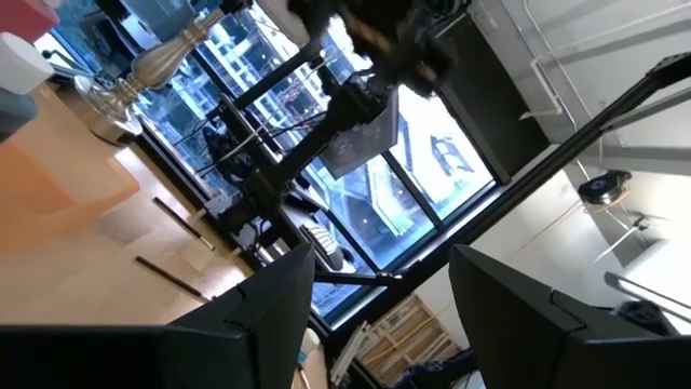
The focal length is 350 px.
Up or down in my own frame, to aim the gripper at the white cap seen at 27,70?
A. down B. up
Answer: B
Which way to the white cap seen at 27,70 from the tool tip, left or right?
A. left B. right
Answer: A
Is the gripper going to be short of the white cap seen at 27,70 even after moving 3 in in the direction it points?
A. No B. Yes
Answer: B
